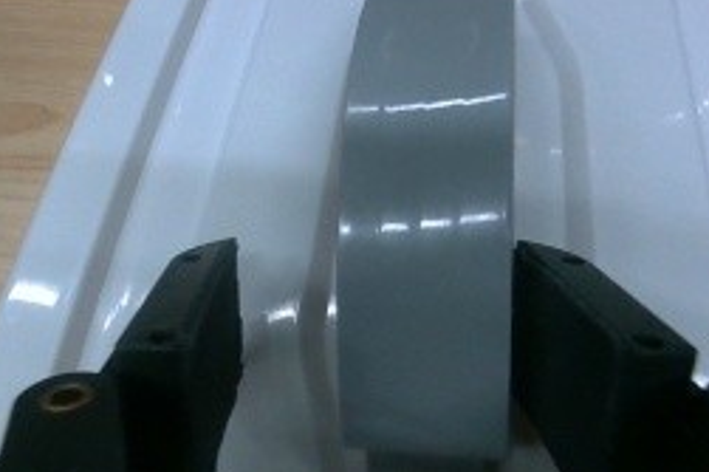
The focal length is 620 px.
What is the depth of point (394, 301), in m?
0.094
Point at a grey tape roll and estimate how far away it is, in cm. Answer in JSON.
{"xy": [427, 275], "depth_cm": 9.4}
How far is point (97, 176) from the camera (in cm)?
14.6
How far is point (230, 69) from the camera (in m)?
0.160
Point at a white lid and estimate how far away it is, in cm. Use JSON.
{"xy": [707, 207], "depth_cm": 13.2}
